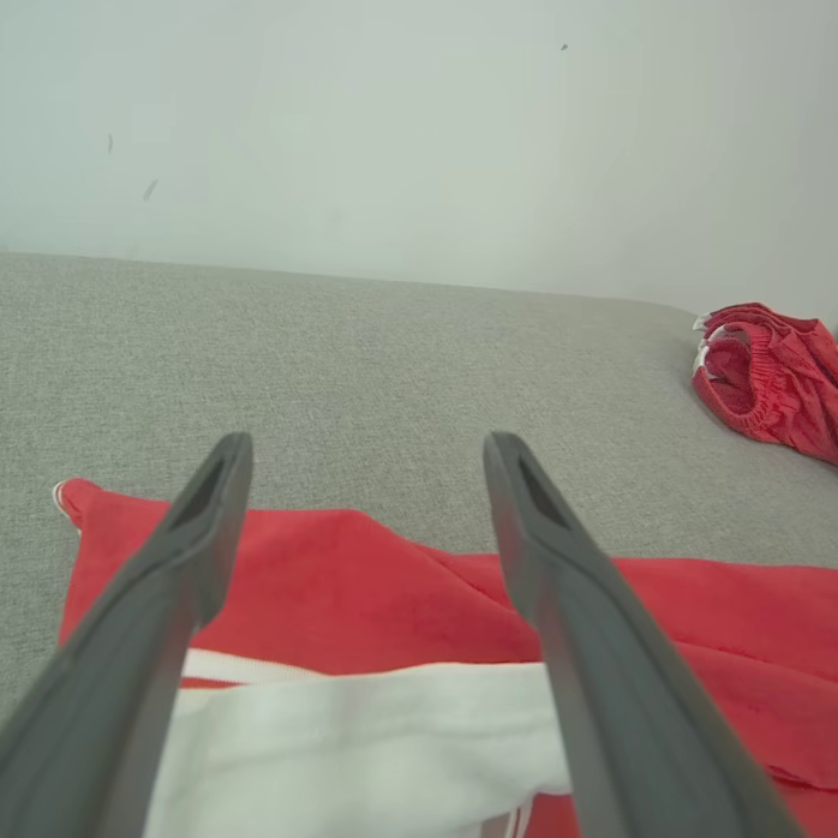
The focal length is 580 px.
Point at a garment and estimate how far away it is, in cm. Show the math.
Position in the image: (791, 395)
Edges: (783, 443), (834, 341)
Size in the image = sqrt((834 - 783)**2 + (443 - 341)**2) = 114 px
Real size ~ 7.7 cm
Distance from the camera = focal length * real size / size in the image = 580 * 7.7 / 114 = 39.2 cm
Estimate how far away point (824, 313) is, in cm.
100.2
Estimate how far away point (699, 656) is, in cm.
23.7
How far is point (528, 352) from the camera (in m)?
0.417
